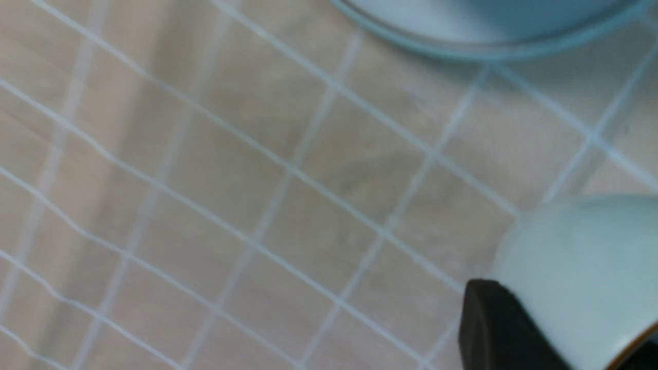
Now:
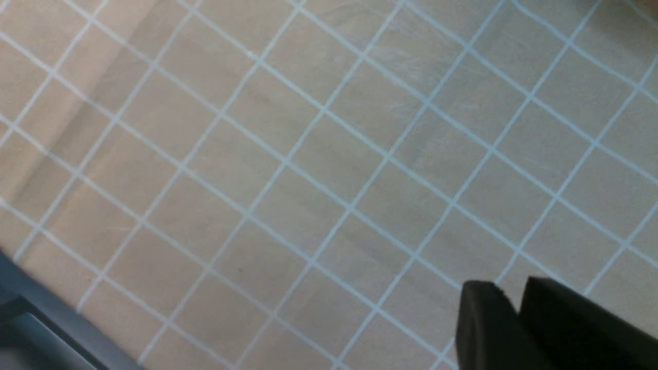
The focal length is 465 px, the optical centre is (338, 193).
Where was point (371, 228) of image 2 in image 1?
out of view
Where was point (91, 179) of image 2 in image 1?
out of view
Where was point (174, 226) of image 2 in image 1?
out of view
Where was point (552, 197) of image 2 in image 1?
out of view
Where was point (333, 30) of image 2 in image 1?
[339, 200]
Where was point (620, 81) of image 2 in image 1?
out of view
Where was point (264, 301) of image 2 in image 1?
out of view
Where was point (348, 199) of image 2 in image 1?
out of view
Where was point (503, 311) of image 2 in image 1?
on the gripper
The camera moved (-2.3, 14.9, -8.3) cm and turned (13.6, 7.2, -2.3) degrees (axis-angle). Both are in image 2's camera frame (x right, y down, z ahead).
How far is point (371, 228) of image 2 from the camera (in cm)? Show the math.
Match in image 1: out of view, so can't triangulate
Depth by eye ≈ 28.0 cm
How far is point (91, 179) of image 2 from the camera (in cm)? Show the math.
Match in image 1: out of view, so can't triangulate
Depth by eye ≈ 28.0 cm
